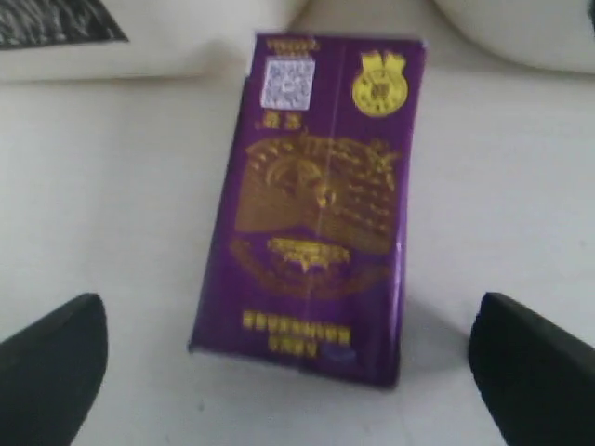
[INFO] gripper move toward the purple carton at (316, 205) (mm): right: 6, up: 33, forward: 2
